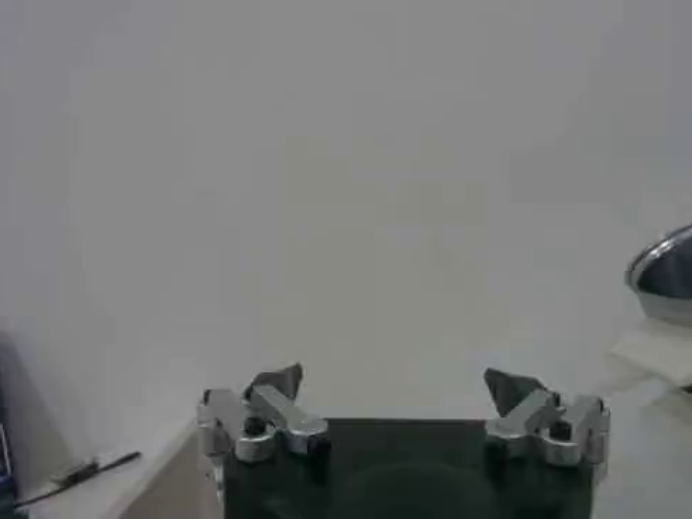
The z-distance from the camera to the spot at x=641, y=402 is 56.4 centimeters.
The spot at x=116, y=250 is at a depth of 64.5 centimeters.
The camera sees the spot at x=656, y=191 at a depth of 58.2 centimeters.
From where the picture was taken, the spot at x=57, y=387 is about 68.3 centimeters away.
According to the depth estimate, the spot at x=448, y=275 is 61.7 centimeters from the camera.
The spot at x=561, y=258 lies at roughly 60.3 centimeters from the camera.
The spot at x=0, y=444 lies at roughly 64.1 centimeters from the camera.
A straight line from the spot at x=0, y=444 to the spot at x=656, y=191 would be 92.8 centimeters long.
